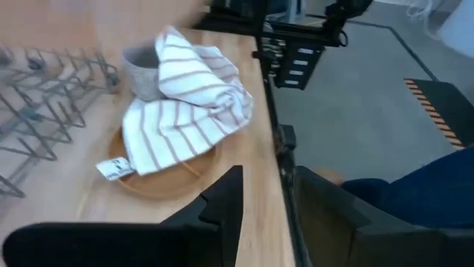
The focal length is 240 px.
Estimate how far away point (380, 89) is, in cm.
198.7
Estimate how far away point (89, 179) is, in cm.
37.9
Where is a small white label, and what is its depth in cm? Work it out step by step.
Position in the image: (114, 167)
Opposite edges: (102, 173), (129, 162)
Apparent size = √((129 − 102)² + (173 − 162)²) = 29 px
Actual size ≈ 4.3 cm
Depth = focal length × actual size / apparent size = 240 × 4.3 / 29 = 35.6 cm
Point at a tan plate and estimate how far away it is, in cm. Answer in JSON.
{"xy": [170, 182], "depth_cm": 39.6}
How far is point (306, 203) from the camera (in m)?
0.09
